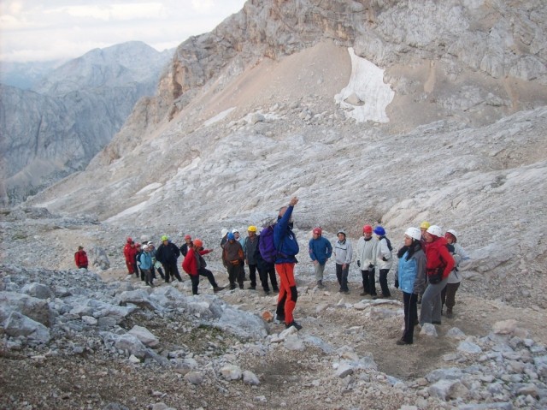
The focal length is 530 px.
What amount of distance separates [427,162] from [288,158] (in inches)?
501

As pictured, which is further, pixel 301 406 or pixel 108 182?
pixel 108 182

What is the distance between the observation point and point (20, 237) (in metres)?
23.6

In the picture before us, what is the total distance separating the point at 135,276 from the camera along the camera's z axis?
54.3ft

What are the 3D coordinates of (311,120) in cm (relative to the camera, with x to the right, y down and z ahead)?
(296, -659, 4166)

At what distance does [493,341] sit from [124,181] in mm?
40699

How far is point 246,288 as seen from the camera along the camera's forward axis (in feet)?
41.7

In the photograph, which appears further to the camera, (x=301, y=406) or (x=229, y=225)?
(x=229, y=225)

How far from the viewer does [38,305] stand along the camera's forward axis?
20.7 ft

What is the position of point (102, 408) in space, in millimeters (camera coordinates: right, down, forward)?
(-1554, 1844, 4848)

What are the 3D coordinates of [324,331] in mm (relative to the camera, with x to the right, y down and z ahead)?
(811, 2018, 8531)

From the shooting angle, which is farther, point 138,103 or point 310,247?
point 138,103

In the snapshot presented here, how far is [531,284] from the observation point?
11984 mm

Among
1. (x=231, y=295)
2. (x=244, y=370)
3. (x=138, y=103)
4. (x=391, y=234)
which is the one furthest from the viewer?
(x=138, y=103)

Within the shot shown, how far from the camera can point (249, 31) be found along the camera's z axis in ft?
193

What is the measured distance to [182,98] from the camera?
65312 mm

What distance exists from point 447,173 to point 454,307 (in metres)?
13.0

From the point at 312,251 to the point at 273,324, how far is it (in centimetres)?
329

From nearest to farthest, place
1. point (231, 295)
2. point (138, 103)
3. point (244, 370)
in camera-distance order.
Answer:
point (244, 370) → point (231, 295) → point (138, 103)

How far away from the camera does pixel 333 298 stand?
36.0 ft

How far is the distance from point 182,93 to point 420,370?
64.0 m

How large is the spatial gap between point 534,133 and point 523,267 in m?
12.7

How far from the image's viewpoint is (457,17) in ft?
152
